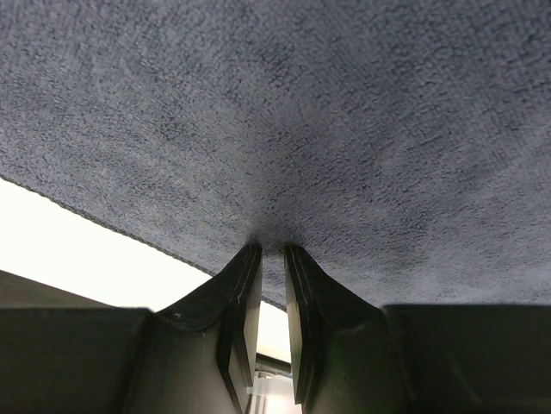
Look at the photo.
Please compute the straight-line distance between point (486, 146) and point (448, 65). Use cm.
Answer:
3
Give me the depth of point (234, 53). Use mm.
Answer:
76
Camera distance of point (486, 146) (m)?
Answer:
0.09
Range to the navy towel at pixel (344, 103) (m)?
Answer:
0.08
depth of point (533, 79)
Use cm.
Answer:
7
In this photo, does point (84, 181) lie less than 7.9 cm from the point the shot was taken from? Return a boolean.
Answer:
false
